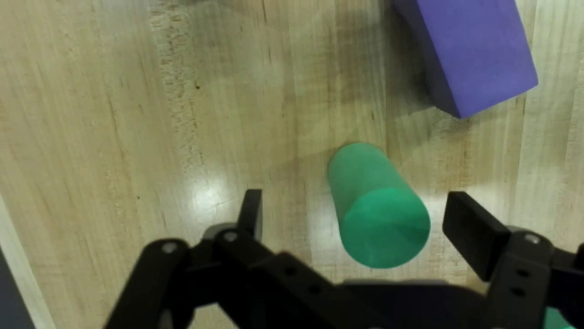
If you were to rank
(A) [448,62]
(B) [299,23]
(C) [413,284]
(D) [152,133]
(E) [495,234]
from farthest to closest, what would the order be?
(D) [152,133]
(B) [299,23]
(A) [448,62]
(E) [495,234]
(C) [413,284]

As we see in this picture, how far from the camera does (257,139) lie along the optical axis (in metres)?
0.21

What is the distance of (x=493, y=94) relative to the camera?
0.518ft

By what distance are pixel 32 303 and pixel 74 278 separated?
0.05m

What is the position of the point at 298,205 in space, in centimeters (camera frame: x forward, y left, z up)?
(22.7, -0.4, -2.8)

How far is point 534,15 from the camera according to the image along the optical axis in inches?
7.16

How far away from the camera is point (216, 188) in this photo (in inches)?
8.95

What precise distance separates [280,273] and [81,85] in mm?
195

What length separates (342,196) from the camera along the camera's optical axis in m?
0.15

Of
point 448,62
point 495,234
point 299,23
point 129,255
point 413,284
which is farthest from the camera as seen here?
point 129,255

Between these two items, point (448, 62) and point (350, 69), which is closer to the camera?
point (448, 62)

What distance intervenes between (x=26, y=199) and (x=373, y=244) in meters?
0.24

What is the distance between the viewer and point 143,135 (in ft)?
0.72

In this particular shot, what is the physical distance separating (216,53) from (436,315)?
176 millimetres

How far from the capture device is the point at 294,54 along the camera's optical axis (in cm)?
19.6

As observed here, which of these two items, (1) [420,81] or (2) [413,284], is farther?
(1) [420,81]

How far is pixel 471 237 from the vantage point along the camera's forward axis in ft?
0.45

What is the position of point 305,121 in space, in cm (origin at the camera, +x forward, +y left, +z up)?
(20.9, -0.8, 2.7)

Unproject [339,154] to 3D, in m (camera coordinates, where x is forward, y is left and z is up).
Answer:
(0.203, -0.029, 0.006)

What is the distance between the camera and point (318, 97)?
0.20 m

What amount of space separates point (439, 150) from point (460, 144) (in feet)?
0.04

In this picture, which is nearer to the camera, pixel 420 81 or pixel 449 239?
pixel 449 239

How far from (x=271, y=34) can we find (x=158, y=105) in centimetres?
8.4
